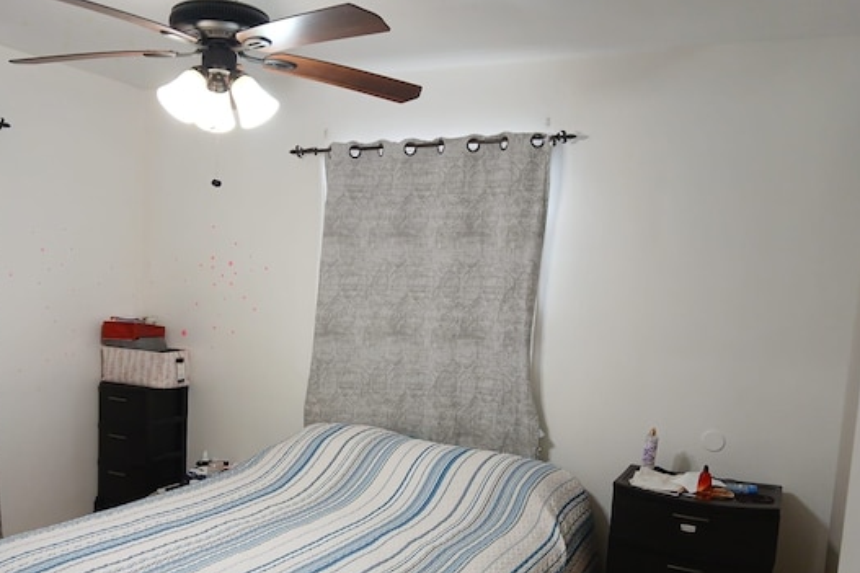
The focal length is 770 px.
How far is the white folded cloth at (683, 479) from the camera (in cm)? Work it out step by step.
Opposite edges: (629, 479), (725, 486)
Physical size ≈ 33.7 cm
Size in pixels = √((725 - 629)² + (486 - 479)²) = 96 px
Distance = focal length · physical size / size in pixels = 770 · 33.7 / 96 = 270.3 cm
